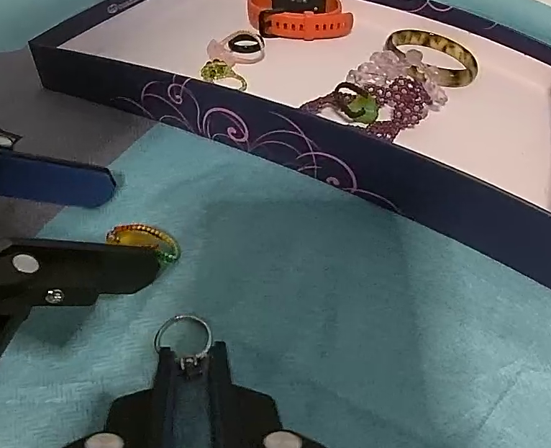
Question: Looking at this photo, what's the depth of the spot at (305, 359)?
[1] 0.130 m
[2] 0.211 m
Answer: 1

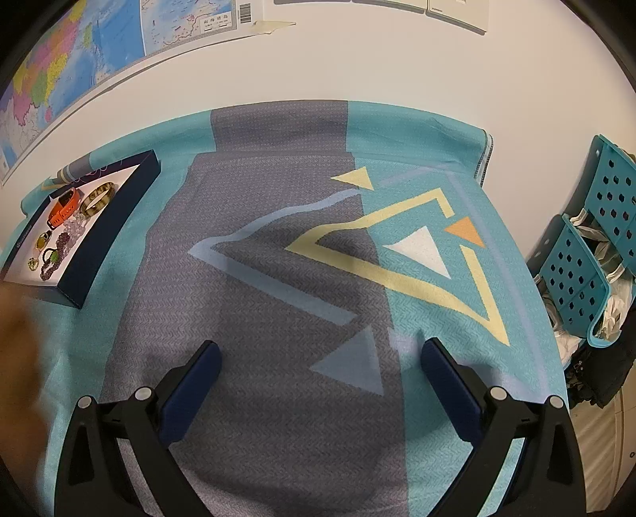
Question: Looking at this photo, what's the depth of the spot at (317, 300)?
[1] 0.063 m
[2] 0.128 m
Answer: 2

